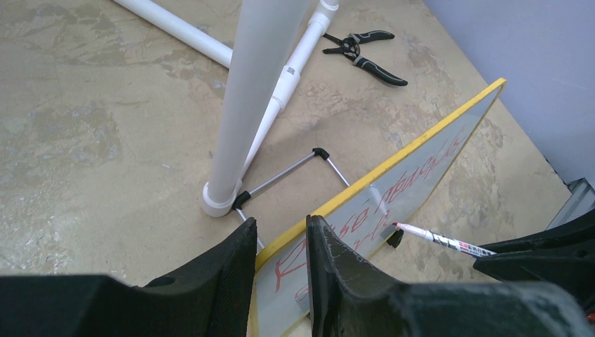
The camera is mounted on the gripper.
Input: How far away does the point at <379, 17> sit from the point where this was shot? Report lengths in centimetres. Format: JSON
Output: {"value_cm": 61.5}
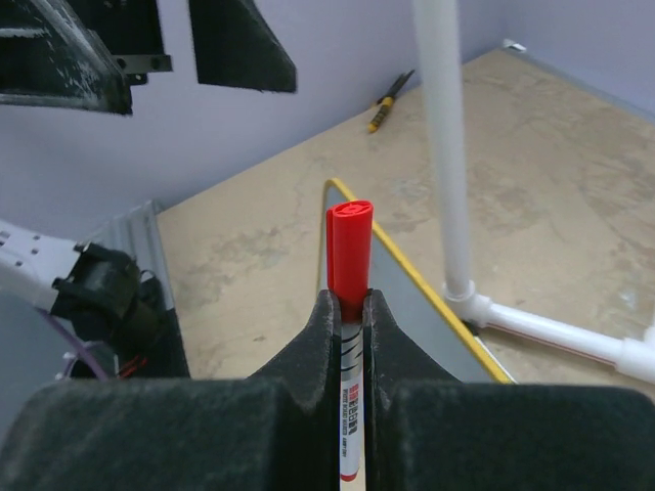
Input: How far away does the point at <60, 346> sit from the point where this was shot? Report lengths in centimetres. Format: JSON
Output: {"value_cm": 62.9}
